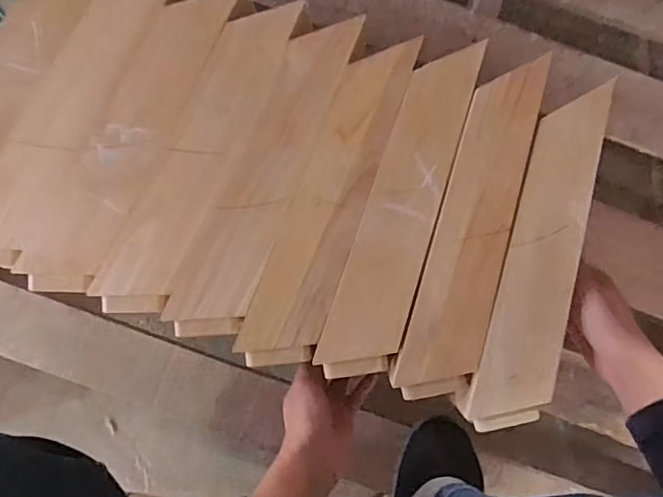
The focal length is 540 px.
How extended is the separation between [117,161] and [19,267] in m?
0.12

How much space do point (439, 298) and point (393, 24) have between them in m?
0.33

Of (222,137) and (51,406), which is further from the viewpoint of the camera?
(51,406)

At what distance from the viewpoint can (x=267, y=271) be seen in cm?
44.7

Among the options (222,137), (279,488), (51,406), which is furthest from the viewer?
(51,406)

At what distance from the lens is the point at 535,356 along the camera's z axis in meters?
0.44

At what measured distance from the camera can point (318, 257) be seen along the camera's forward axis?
1.474 feet

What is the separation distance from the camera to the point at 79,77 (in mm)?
452

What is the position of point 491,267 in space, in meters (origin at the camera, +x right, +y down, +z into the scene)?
(0.132, 0.016, 0.442)

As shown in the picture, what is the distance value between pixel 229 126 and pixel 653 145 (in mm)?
460

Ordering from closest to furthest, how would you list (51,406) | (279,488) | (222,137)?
(279,488) < (222,137) < (51,406)

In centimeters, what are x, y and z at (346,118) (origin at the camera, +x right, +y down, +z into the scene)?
(1.3, -11.1, 45.5)

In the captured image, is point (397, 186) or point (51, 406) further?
point (51, 406)

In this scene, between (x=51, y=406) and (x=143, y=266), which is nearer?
(x=143, y=266)

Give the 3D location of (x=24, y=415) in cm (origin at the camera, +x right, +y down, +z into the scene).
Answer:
(-40.1, 21.9, 69.9)

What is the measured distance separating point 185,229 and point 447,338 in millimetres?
237

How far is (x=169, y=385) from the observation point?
0.60m

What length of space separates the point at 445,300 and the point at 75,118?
34.7 cm

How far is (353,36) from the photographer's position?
456 millimetres

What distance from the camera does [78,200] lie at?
0.45 metres

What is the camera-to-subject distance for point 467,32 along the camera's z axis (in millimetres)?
598

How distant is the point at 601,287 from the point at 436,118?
199 mm

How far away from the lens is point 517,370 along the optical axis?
0.44 meters
